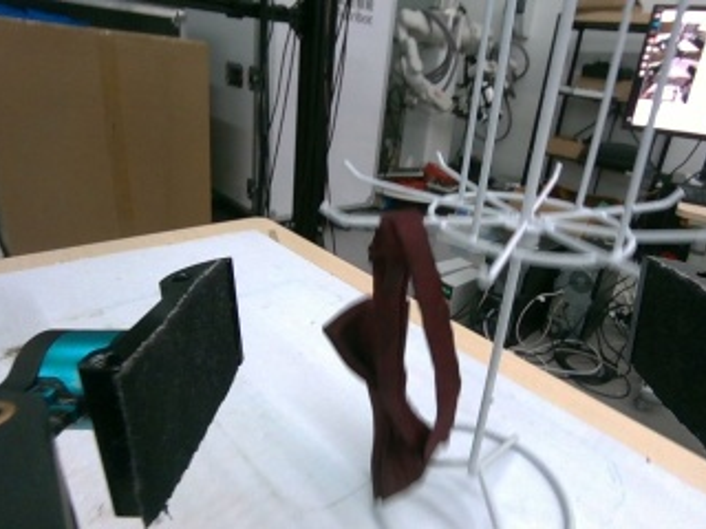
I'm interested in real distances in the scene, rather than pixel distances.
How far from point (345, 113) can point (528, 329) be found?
151.7 cm

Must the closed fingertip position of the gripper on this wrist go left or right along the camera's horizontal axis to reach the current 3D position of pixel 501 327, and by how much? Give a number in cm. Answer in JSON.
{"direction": "right", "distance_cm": 6.6}

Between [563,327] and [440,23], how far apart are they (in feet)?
7.223

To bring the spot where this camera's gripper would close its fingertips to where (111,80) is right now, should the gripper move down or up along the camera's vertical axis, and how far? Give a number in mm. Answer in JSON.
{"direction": "up", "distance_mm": 708}

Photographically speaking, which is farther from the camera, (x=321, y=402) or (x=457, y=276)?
(x=457, y=276)

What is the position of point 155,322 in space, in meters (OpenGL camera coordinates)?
(-0.029, -0.009, -0.073)

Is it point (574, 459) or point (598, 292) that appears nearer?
point (574, 459)

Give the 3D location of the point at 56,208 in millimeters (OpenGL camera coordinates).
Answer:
(-1155, 220, -1936)

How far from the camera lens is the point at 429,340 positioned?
21.0cm

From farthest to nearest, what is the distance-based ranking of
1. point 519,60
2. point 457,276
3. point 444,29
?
point 519,60
point 444,29
point 457,276

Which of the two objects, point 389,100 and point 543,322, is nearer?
point 543,322

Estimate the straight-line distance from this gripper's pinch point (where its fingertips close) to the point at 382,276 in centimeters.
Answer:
11.3

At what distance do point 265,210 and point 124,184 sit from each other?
0.860 m

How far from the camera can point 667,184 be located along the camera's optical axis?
2453mm

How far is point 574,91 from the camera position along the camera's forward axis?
284.5 centimetres

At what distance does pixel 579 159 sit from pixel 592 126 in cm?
33.2

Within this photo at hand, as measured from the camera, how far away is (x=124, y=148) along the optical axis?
1981mm

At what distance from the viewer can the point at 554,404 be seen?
0.416 m

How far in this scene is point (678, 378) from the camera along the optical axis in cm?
8.4

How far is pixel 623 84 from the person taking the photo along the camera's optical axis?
274.6 cm

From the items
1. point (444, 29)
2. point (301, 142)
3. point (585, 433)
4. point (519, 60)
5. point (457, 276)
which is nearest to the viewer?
point (585, 433)

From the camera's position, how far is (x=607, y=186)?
2.938 m

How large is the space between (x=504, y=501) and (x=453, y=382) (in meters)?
0.160

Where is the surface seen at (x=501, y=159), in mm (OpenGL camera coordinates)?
(1156, 810, -3632)

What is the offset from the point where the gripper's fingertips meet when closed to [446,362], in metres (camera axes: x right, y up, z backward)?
(0.026, -0.036, -0.100)

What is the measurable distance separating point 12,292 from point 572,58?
11.058 ft

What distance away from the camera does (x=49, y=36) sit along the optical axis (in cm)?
172.3
